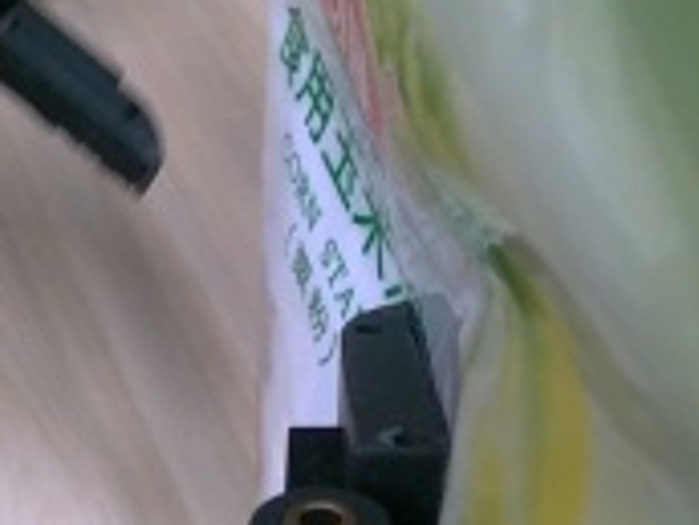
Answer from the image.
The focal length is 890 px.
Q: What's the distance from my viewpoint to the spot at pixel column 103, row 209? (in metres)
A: 0.289 metres
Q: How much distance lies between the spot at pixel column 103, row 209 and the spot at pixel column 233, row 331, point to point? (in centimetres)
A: 6.6 centimetres
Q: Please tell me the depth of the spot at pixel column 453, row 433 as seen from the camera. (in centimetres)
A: 8.1 centimetres
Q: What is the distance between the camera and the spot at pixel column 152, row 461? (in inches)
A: 9.6 inches
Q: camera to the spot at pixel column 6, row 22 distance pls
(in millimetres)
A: 172 millimetres
